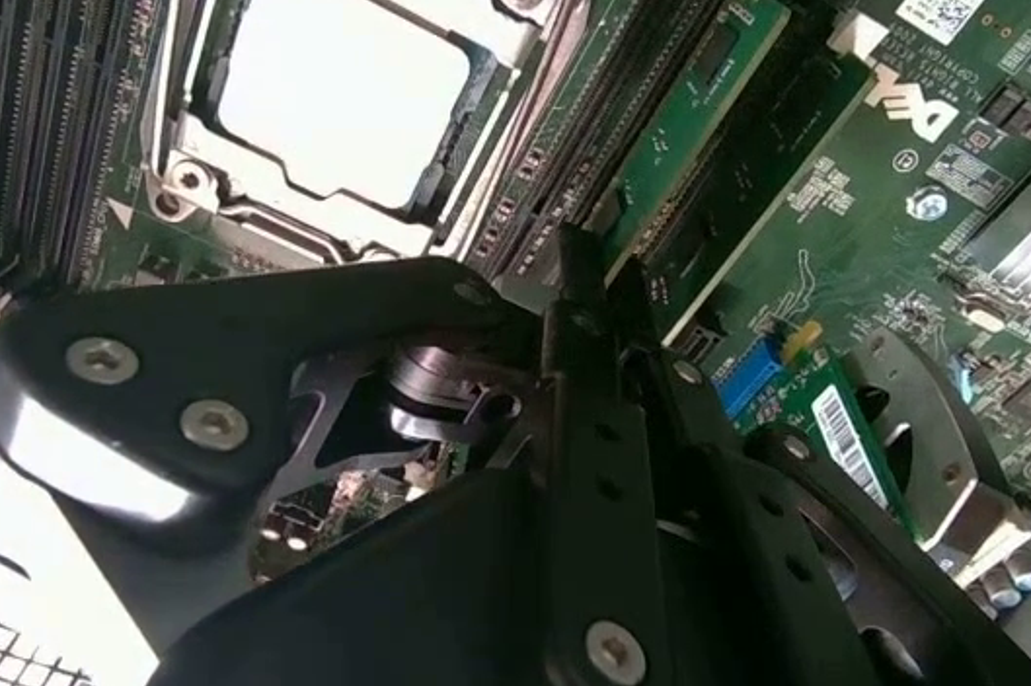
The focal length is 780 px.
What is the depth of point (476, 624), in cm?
7.0
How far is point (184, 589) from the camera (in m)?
0.070
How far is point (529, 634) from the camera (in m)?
0.067
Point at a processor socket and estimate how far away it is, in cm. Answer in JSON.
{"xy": [371, 38], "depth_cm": 15.0}
